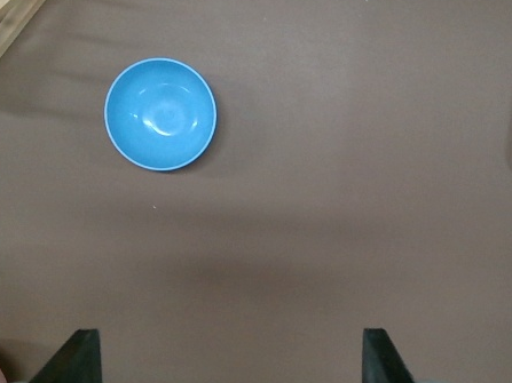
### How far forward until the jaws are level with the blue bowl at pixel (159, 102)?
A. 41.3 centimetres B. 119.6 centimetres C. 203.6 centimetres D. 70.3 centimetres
A

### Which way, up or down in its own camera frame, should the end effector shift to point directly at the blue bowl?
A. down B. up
B

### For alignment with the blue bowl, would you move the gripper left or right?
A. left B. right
A

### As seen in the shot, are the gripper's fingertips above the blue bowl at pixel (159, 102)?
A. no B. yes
A

